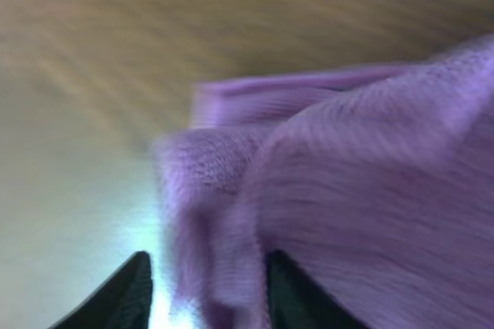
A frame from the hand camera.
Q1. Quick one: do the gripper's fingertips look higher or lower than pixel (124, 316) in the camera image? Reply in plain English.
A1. The gripper's fingertips are higher in the camera image.

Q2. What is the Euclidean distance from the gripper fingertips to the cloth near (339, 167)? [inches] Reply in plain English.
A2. Measured at the fingertips, my distance to the cloth near (339, 167) is 2.9 inches.

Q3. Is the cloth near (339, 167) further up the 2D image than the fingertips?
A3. Yes.

